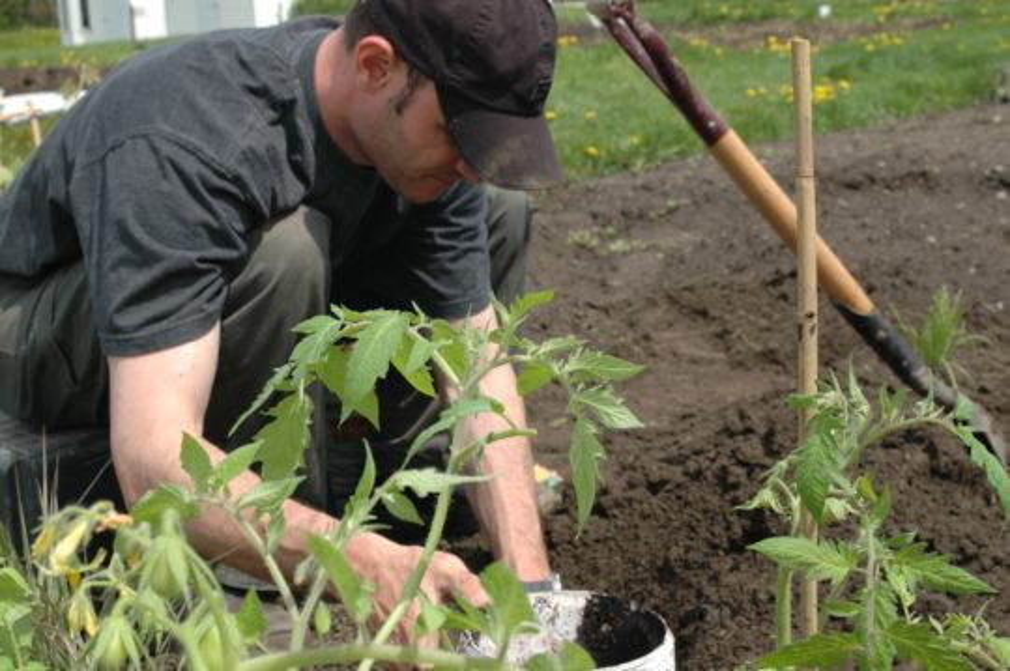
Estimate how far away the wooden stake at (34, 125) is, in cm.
406.1
